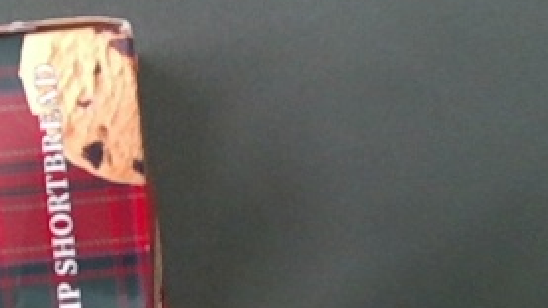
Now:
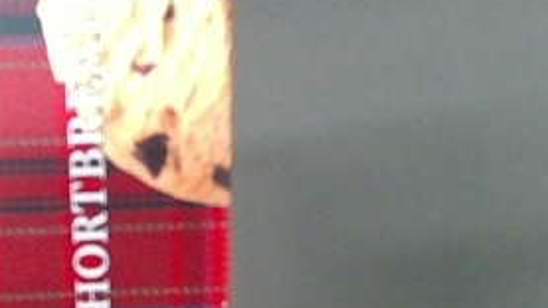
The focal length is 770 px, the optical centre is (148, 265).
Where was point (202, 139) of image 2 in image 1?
moved
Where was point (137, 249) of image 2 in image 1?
moved
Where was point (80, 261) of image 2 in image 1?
moved
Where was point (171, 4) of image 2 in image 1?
moved
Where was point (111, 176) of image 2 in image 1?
moved
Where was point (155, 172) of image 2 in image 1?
moved
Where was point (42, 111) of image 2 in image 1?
moved
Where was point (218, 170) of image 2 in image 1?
moved
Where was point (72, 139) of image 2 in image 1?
moved
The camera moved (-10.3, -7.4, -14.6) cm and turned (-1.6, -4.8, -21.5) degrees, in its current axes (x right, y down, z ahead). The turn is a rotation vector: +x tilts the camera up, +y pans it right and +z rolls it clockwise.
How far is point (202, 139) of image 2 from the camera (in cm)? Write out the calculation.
Same point in image 1: it moved, so can't triangulate
Depth by eye ≈ 8.5 cm
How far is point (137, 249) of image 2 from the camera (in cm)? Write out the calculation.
Same point in image 1: it moved, so can't triangulate
Depth by eye ≈ 8.7 cm
